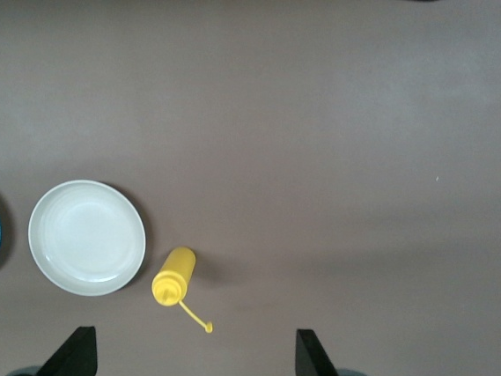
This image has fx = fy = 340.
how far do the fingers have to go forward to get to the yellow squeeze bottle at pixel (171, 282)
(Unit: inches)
11 in

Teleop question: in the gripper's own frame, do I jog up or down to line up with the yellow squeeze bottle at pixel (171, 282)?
down

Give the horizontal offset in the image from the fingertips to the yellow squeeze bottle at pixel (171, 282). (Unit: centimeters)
left 5 cm

